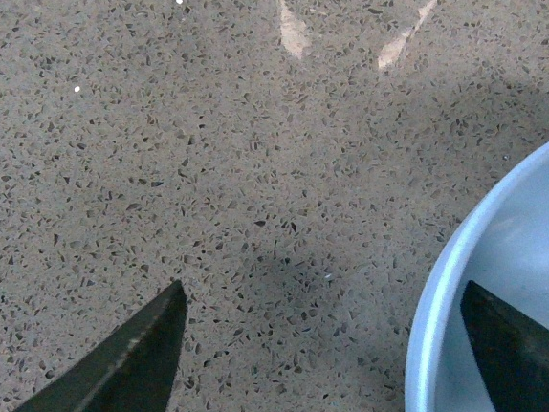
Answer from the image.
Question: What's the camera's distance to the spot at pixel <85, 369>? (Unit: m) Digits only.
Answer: 0.07

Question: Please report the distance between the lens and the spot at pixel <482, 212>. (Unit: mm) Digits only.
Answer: 75

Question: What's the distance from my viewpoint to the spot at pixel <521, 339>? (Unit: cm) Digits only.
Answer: 8

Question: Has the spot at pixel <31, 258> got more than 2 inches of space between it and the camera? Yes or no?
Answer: Yes

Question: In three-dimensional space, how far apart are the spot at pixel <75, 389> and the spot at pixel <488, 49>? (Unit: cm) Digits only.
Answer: 18

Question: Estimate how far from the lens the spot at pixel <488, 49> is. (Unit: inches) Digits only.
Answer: 6

